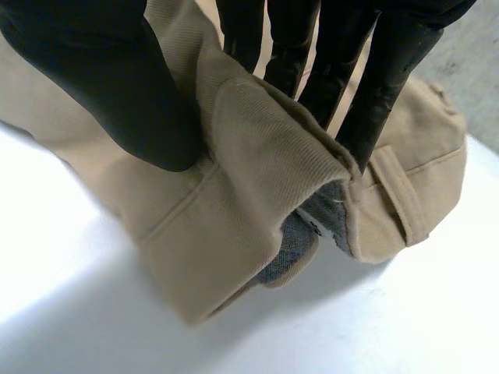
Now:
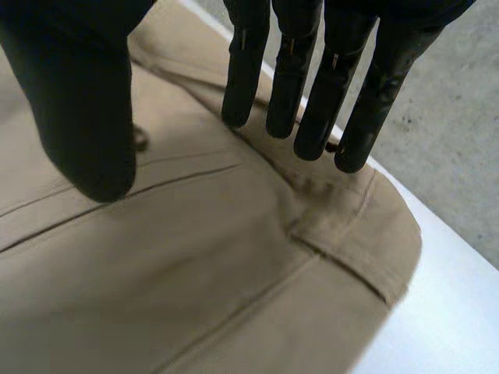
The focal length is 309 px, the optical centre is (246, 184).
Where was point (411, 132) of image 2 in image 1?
[454, 74]
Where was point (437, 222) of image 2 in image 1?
[479, 145]
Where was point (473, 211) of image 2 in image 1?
out of view
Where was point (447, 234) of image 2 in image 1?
[487, 153]
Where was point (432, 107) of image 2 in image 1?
[472, 51]
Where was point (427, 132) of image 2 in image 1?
[468, 72]
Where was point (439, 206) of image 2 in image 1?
[480, 132]
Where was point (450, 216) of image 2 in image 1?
[489, 140]
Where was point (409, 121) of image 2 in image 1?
[453, 65]
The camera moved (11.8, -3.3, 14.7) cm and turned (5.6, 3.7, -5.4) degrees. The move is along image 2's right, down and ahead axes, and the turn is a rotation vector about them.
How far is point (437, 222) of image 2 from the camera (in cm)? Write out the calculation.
In image 1: (479, 145)
Lens distortion: small
Without the rotation = (479, 145) rotated by (-5.6, -3.7, 5.4) degrees = (449, 196)
Shift in y = 196 - 222 = -26 px
Pixels from centre = 196 - 184 = 12 px
Depth = (focal length × move down - pixels from centre × move ahead) / shift = (309 × (-3.3) - 12 × 14.7) / (-26) = (-1019.7 - 176.4) / (-26) = -1196.1 / (-26) = 46.0 cm
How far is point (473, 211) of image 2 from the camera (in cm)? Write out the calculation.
In image 1: out of view, so can't triangulate
Depth ≈ 44.1 cm
